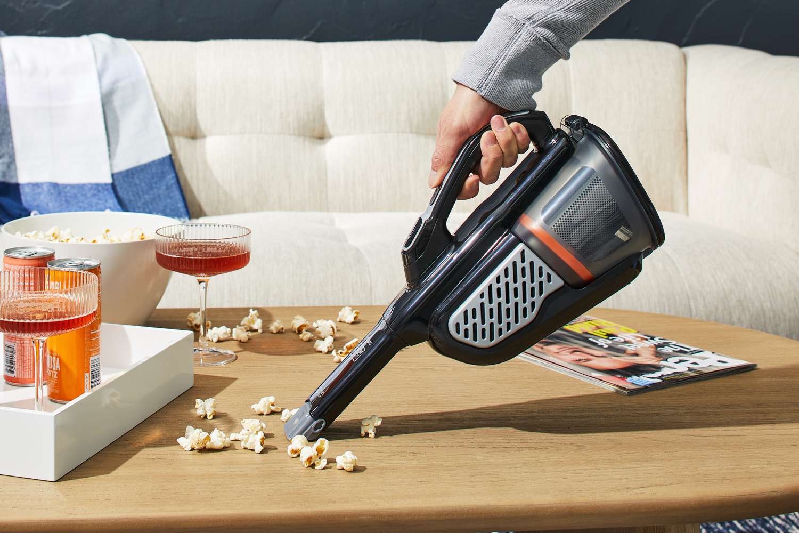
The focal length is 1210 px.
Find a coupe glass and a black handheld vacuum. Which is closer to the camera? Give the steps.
Coupe glass: pixel (203, 265), depth ≈ 140.4 cm
Black handheld vacuum: pixel (505, 258), depth ≈ 117.5 cm
Depths: 117.5 < 140.4
Closer: black handheld vacuum
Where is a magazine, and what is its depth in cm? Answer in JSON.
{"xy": [627, 357], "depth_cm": 140.6}
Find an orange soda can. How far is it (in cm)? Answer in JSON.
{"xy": [73, 344], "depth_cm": 118.5}
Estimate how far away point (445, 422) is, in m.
1.225
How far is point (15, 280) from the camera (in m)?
1.216
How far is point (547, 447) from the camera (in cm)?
117.3
